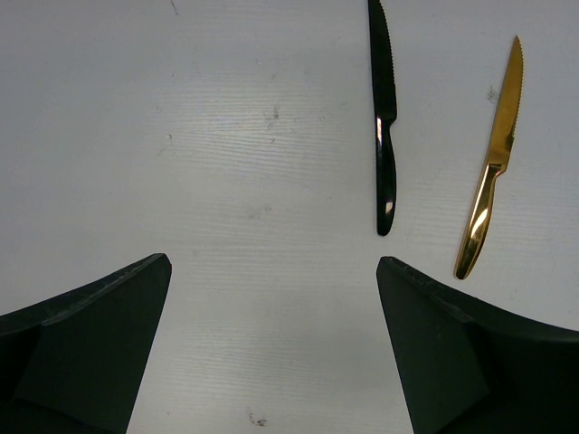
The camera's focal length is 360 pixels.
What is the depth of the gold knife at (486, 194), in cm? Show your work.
Actual span ≈ 20.1 cm
Edges: (465, 278), (522, 54)
Apparent span = √((522 − 465)² + (278 − 54)²) = 231 px
Depth = focal length × actual span / apparent span = 360 × 20.1 / 231 = 31.3 cm
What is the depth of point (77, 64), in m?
0.315
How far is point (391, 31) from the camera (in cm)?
30.8
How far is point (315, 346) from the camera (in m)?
0.314
